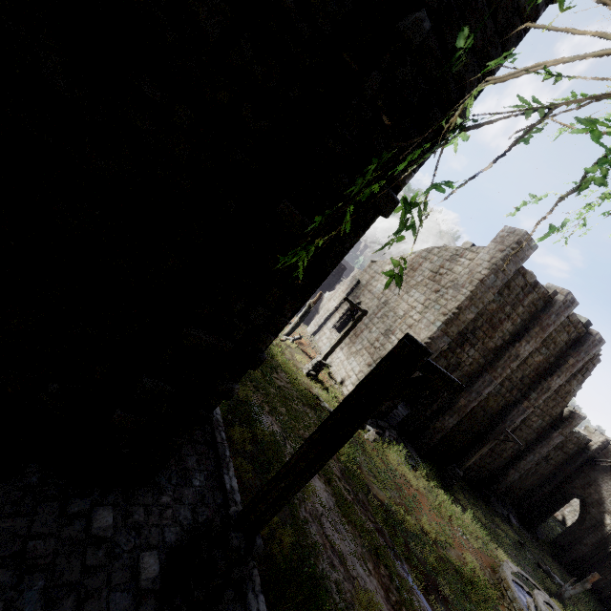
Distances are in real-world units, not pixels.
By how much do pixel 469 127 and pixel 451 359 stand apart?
1783 centimetres

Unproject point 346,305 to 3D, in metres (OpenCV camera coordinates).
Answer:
(3.18, -0.04, 23.97)

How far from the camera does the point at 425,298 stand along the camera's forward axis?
17.6m

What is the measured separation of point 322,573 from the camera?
275 inches

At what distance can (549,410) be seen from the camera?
20.6m

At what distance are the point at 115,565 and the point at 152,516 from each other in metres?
0.81

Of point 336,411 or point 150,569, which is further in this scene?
point 150,569

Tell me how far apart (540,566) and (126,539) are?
75.6 ft

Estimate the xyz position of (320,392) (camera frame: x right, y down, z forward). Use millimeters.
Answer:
(761, 4495, 15719)

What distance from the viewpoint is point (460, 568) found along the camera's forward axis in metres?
10.5

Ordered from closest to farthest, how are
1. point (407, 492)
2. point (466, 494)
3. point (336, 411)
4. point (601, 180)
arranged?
point (601, 180) < point (336, 411) < point (407, 492) < point (466, 494)

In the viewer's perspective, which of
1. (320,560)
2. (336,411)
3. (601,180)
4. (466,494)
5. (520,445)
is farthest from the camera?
(466,494)

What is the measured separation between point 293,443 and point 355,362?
962 centimetres

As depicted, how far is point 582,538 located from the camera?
2270 centimetres

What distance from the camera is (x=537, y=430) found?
21.2 meters

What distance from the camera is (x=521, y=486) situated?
77.4 ft

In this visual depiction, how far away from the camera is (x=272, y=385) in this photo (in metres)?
12.9

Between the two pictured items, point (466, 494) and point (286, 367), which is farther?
point (466, 494)

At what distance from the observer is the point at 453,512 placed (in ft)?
49.1

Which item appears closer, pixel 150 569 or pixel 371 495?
pixel 150 569

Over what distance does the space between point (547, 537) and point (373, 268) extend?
25.1m

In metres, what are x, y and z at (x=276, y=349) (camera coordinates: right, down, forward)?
(-1.52, 2.31, 15.93)

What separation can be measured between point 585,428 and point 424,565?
22.9 meters
